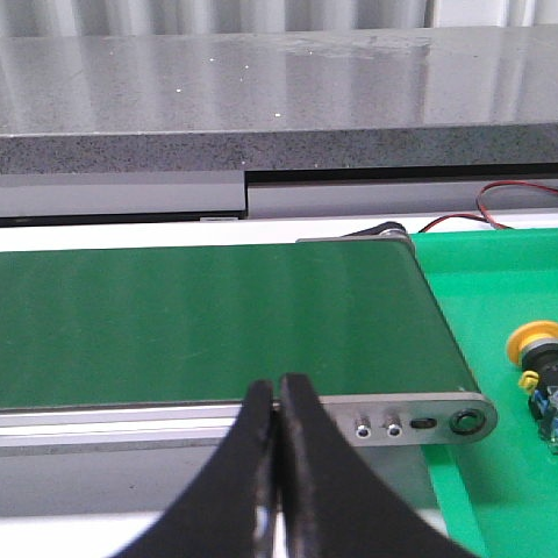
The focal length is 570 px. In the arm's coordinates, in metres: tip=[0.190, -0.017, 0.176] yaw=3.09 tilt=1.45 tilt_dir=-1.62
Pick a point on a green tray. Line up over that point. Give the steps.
Green tray: at (534, 502)
Going straight down, the gripper lands: below the image
Error right in the image ~ 0.118 m
Error up in the image ~ 0.107 m
Image right, in the arm's axes = (cos(yaw), sin(yaw)) = (cos(3.09), sin(3.09)) = (-0.999, 0.052)
Image up, in the arm's axes = (-sin(yaw), cos(yaw)) = (-0.052, -0.999)
Move = error right * image right + error up * image up = 0.118 * (-0.999, 0.052) + 0.107 * (-0.052, -0.999) = (-0.123, -0.101) m
Goal = tip + move = (0.190, -0.017) + (-0.123, -0.101) = (0.067, -0.118) m
Length of the move = sqrt((-0.123)**2 + (-0.101)**2) = 0.159 m
Lined up to begin with (within 0.02 m)? 0.159 >= 0.02, so no
